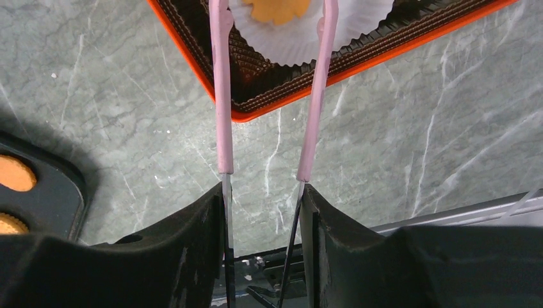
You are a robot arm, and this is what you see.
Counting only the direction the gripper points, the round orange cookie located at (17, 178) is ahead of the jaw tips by 7.1 cm.
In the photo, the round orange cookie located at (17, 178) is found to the left of the gripper.
